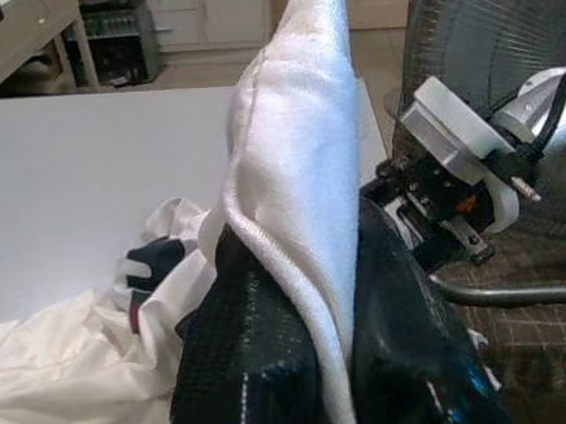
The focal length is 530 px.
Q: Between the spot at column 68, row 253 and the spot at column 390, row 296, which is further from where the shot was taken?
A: The spot at column 68, row 253.
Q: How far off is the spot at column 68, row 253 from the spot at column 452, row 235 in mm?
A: Roughly 309mm.
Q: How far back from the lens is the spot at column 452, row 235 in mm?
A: Roughly 284mm.
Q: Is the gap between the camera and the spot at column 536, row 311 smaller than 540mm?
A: No.
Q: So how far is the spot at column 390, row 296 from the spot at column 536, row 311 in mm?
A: Roughly 779mm.
